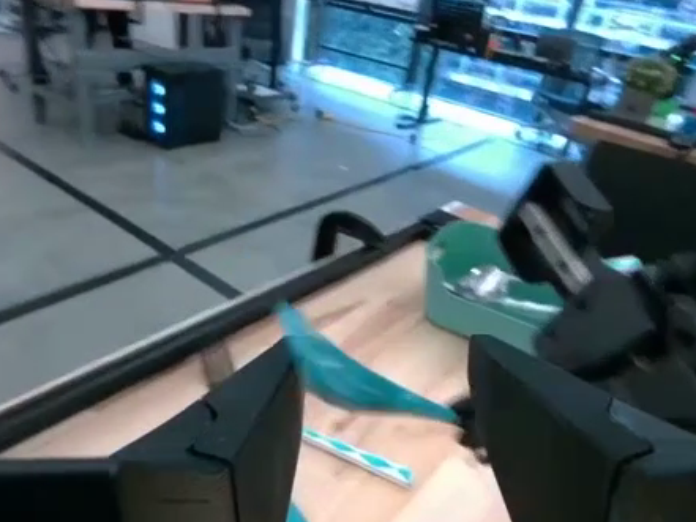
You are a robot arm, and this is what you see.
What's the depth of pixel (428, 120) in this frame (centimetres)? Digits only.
466
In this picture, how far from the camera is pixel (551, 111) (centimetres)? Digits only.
432
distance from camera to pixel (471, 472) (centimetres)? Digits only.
39
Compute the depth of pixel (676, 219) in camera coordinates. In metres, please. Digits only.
1.54
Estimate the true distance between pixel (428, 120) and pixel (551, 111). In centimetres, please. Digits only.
104
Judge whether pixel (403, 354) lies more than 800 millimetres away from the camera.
No.
